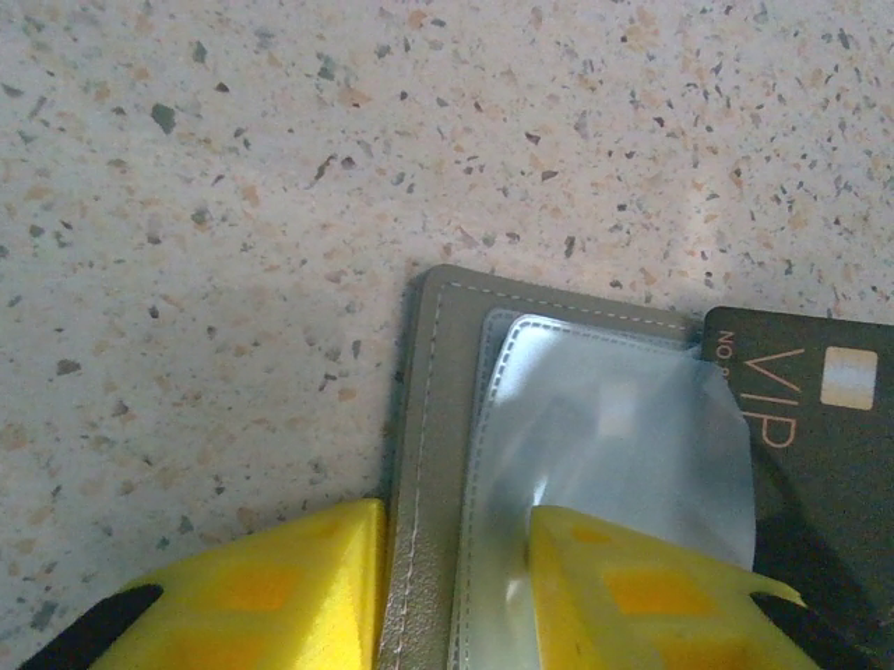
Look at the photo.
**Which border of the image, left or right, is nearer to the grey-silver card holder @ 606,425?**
Right

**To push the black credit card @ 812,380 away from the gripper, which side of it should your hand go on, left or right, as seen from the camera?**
Left

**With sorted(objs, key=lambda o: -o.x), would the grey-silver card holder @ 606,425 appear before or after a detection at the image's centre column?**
Before

